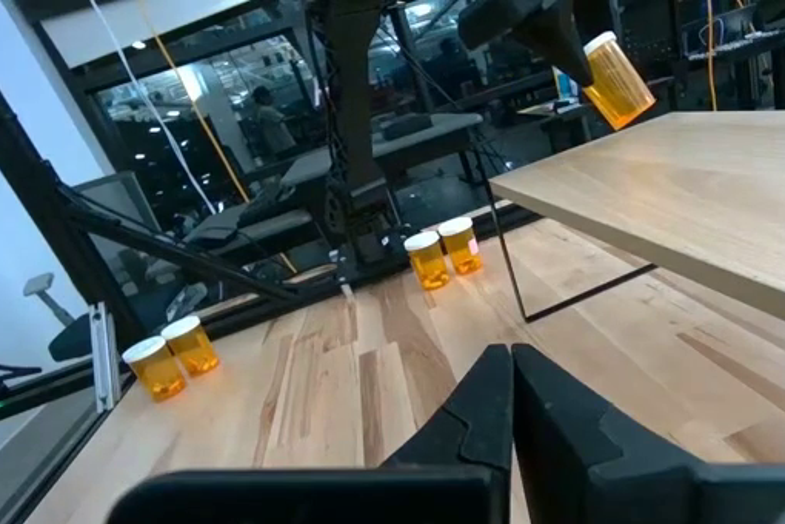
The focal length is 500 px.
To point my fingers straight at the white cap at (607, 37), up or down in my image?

Head up to aim at the white cap at (607, 37).

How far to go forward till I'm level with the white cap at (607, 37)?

Around 34.2 cm forward.

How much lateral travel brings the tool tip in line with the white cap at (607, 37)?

That's 9.9 cm right.

